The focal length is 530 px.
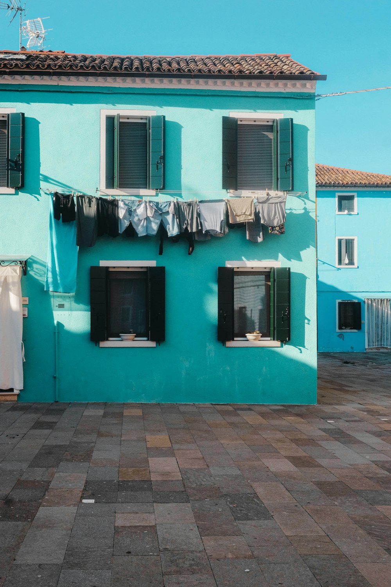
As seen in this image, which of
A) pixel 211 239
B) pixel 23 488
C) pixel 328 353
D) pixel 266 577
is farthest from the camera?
pixel 328 353

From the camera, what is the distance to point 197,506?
545 centimetres

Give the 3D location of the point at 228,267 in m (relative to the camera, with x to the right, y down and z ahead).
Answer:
(0.70, -0.55, 11.09)

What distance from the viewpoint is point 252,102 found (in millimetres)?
11305

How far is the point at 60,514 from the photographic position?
5164 mm

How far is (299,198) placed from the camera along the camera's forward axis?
11.3 metres

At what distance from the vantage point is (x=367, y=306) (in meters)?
27.1

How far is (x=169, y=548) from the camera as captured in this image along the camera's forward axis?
4453 mm

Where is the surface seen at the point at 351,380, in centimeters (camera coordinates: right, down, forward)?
(457, 253, 1550)

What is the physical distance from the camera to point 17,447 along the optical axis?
7.46 metres

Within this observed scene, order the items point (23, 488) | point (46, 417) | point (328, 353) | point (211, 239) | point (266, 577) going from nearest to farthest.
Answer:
1. point (266, 577)
2. point (23, 488)
3. point (46, 417)
4. point (211, 239)
5. point (328, 353)

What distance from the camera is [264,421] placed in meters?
9.47

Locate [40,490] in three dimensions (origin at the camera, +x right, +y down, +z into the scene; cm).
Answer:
(-170, 215, 581)

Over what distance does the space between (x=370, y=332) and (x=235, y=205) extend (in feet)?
60.4

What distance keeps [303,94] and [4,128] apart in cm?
637

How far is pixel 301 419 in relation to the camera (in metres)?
9.70

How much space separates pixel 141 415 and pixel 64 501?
429 centimetres

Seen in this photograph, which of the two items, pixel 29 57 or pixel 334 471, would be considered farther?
pixel 29 57

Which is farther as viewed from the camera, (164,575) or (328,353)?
(328,353)

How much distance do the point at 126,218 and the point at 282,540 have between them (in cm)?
729

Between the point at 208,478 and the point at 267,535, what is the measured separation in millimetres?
1666

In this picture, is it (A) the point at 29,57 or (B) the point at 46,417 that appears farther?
(A) the point at 29,57

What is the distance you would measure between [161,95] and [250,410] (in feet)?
22.1
